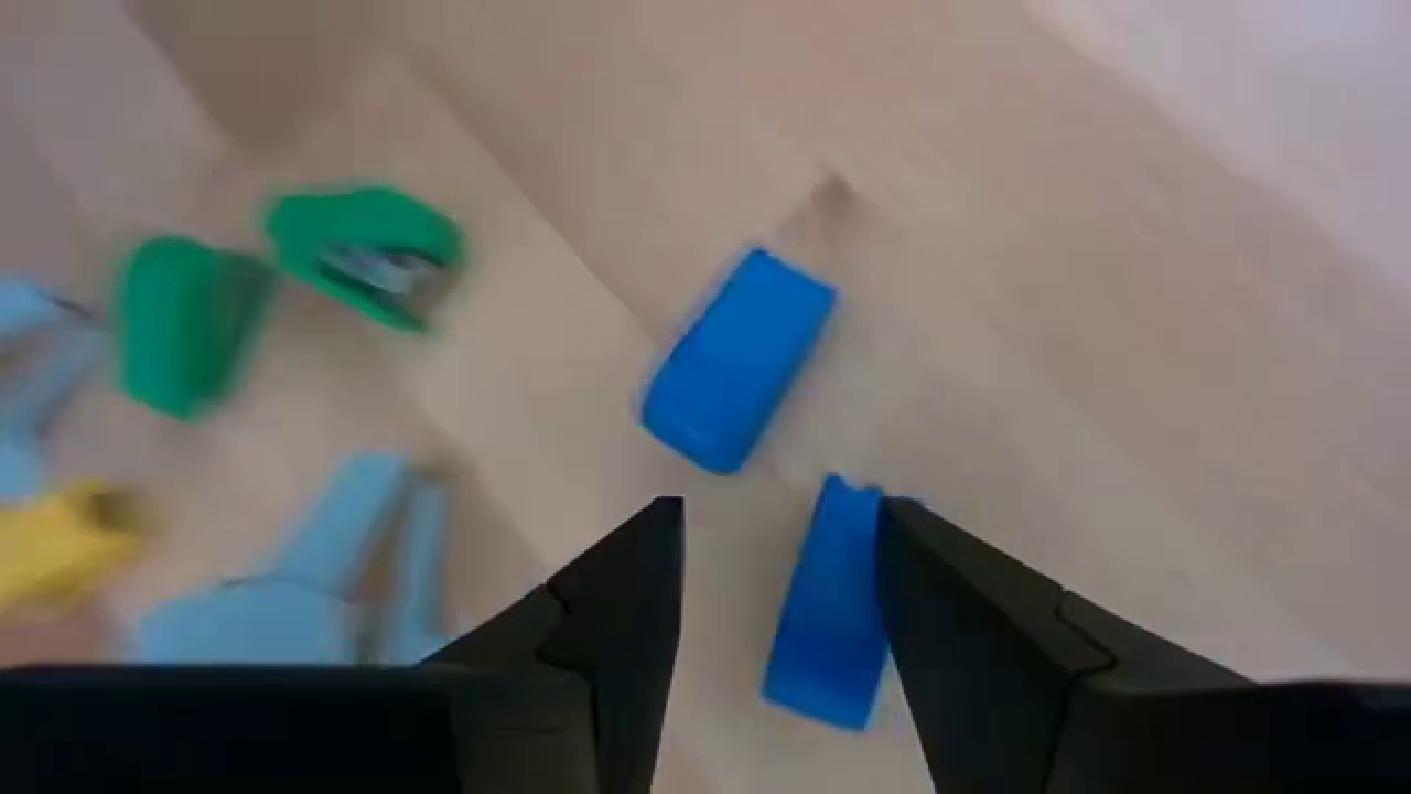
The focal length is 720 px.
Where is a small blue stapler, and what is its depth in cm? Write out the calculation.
Pixel: (821, 607)
Opposite edges: (811, 718), (872, 488)
Apparent size = √((872 - 811)² + (718 - 488)²) = 238 px
Real size ≈ 3.8 cm
Distance from the camera = focal length · real size / apparent size = 720 · 3.8 / 238 = 11.5 cm
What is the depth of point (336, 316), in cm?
16.2
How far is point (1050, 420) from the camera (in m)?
0.12
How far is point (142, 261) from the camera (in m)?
0.15
